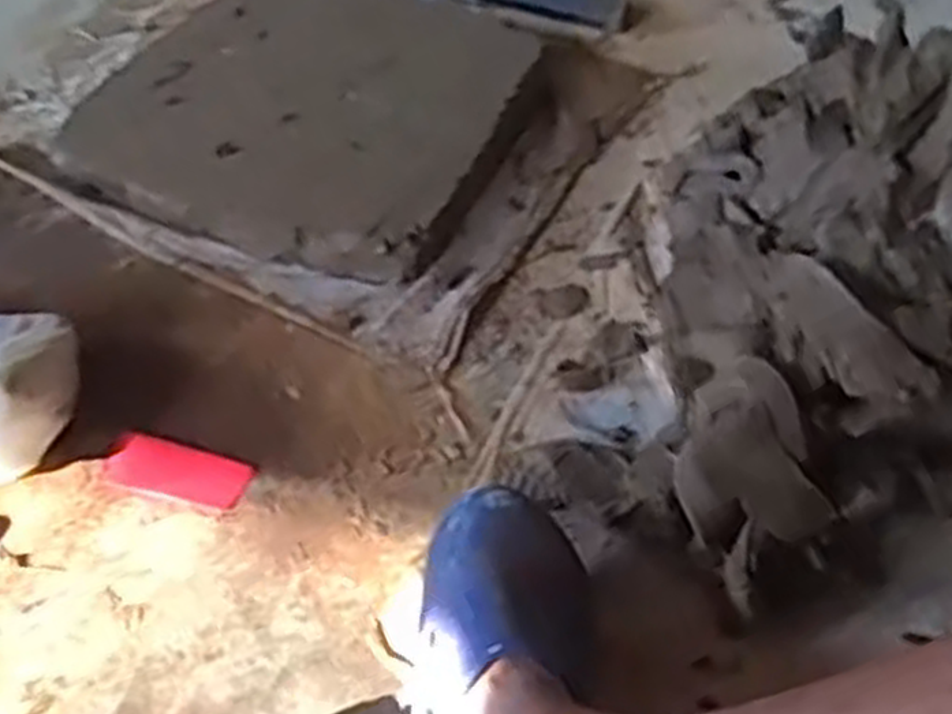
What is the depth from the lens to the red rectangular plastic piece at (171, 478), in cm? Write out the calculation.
Edges: (109, 455), (245, 493)
True size across the view ≈ 10.3 cm
Size in pixels = sqrt((245 - 109)^2 + (493 - 455)^2) = 141 px
Focal length ≈ 1080 px
Distance from the camera = focal length * true size / size in pixels = 1080 * 10.3 / 141 = 78.9 cm
